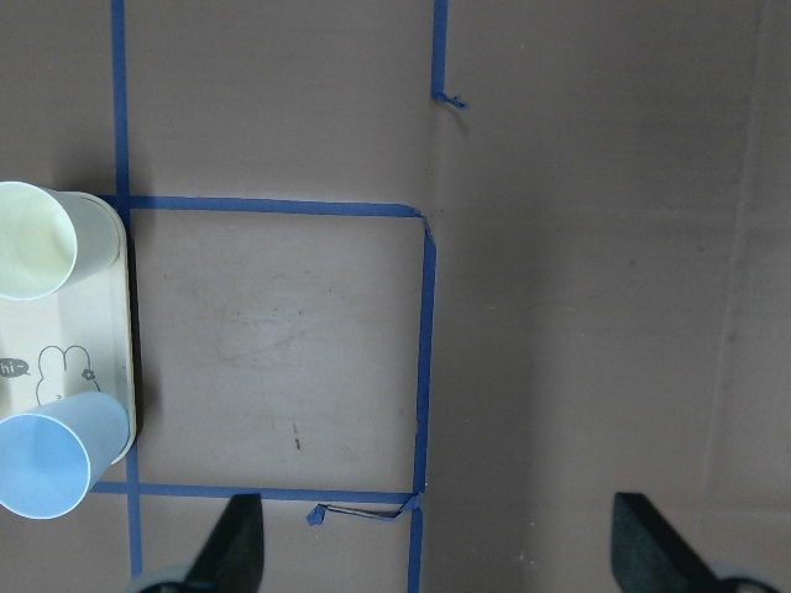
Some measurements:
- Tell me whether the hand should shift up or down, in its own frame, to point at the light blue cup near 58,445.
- Down.
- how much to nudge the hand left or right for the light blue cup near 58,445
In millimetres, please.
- 285 millimetres to the left.
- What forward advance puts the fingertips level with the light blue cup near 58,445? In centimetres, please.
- 28.4 centimetres.
